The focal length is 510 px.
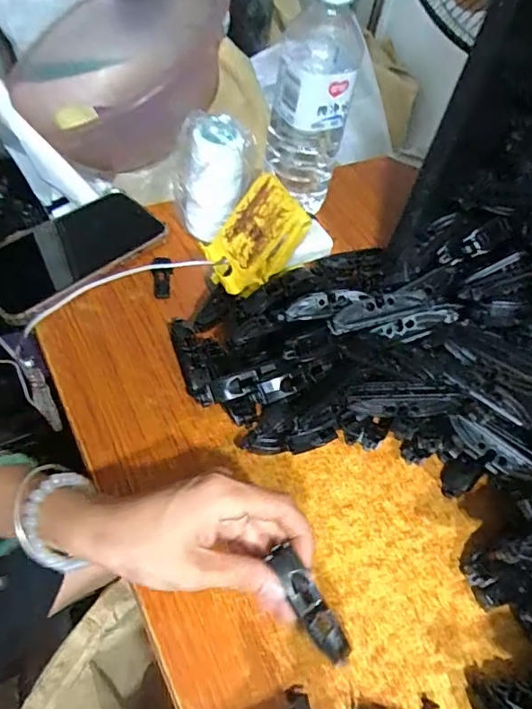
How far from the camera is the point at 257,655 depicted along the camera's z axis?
11.74 inches

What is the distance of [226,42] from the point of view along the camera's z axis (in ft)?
2.388

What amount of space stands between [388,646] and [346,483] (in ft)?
0.355

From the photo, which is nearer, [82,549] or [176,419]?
[82,549]

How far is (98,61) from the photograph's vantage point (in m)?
0.890

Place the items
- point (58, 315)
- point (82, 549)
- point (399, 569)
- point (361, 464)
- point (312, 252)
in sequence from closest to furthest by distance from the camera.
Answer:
1. point (82, 549)
2. point (399, 569)
3. point (361, 464)
4. point (58, 315)
5. point (312, 252)

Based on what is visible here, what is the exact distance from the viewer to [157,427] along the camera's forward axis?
0.380 meters

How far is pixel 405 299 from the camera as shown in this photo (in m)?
0.374

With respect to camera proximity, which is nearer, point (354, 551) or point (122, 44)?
point (354, 551)

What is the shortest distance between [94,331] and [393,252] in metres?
0.261

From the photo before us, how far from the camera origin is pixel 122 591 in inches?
18.81

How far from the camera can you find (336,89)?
1.454 ft

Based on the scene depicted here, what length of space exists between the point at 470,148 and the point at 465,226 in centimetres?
6.3

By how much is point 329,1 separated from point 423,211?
17.8 cm

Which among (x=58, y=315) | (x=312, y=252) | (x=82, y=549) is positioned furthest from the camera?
(x=312, y=252)

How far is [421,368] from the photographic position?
34.4 centimetres

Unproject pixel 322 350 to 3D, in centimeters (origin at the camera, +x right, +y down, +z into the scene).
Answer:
(4.2, -0.2, 37.4)

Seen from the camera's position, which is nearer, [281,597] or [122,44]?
[281,597]

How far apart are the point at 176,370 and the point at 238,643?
0.668 ft

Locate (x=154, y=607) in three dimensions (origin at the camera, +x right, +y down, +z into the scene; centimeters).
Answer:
(-6.7, 15.4, 30.2)

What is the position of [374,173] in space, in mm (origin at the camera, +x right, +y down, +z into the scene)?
(131, -217, 619)

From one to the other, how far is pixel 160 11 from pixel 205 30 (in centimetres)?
23.2

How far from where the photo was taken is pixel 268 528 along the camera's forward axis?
29.2 centimetres
